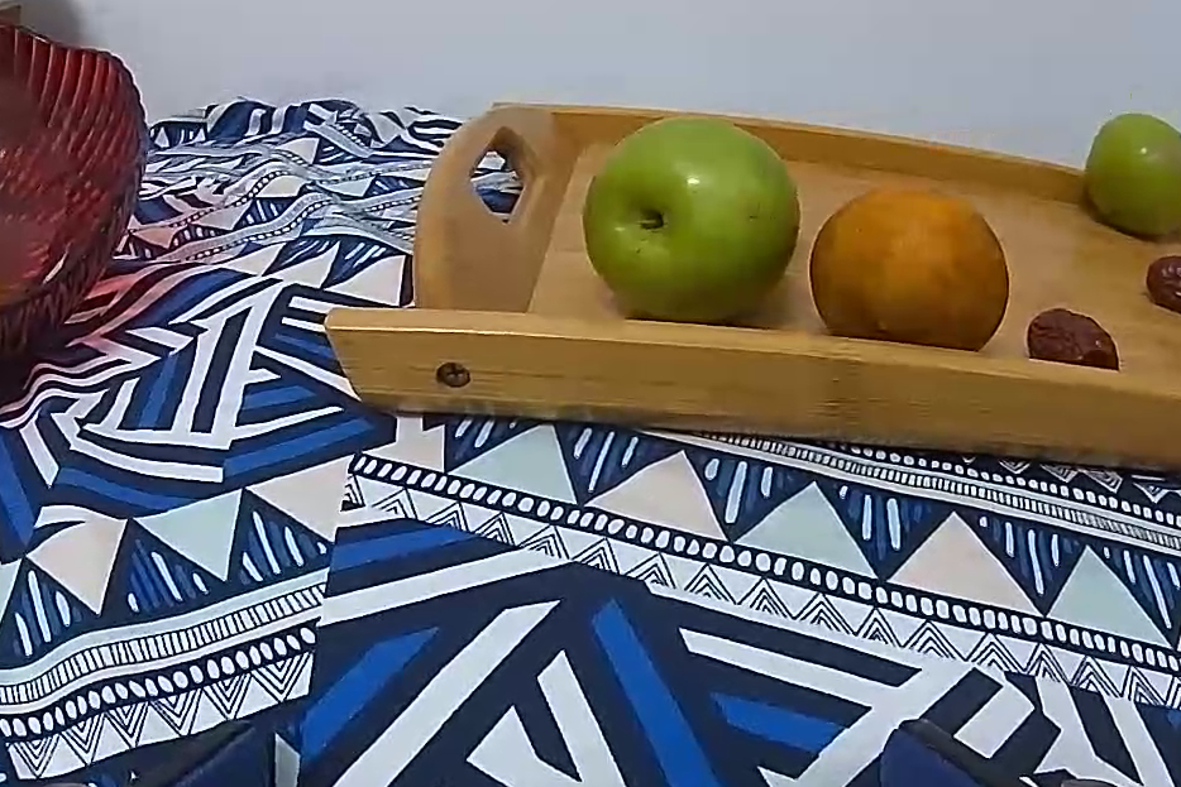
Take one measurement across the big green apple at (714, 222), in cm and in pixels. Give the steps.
Physical size ~ 5.6 cm
Opposite edges: (582, 212), (798, 229)
Apparent size = sqrt((798 - 582)**2 + (229 - 212)**2) = 217 px
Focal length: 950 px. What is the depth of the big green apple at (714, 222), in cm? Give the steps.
Distance from the camera = focal length * physical size / apparent size = 950 * 5.6 / 217 = 24.5 cm
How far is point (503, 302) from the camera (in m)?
0.26
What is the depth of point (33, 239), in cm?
30.5
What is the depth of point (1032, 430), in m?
0.22
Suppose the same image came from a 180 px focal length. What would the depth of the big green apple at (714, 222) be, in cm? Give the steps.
Distance from the camera = focal length * physical size / apparent size = 180 * 5.6 / 217 = 4.6 cm
